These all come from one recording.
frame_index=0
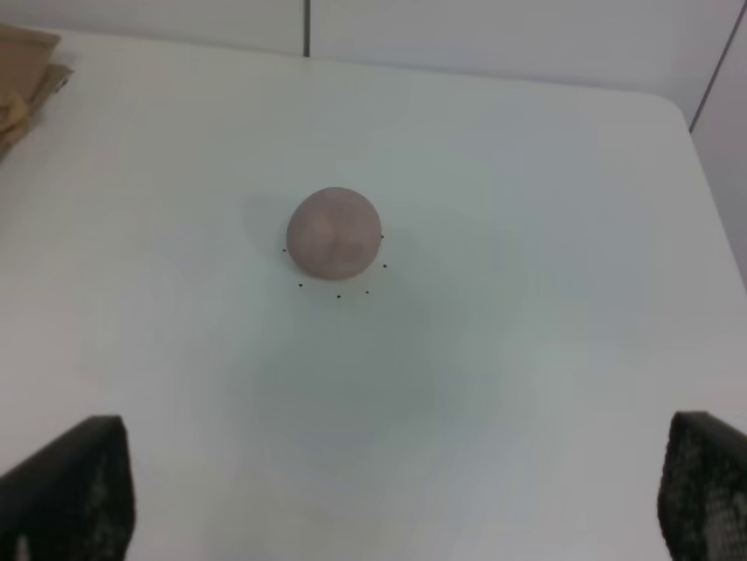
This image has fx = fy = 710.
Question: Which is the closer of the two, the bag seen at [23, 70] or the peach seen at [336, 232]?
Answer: peach

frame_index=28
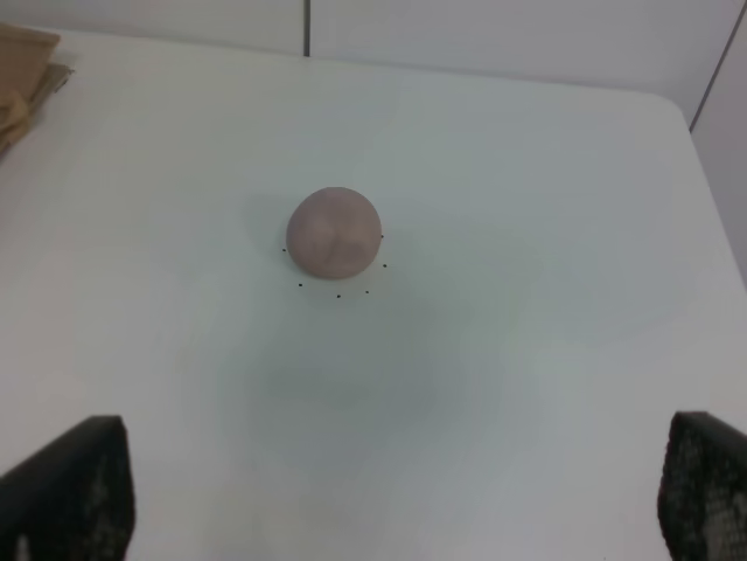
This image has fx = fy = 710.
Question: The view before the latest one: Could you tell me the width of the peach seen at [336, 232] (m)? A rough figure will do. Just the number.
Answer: 0.06

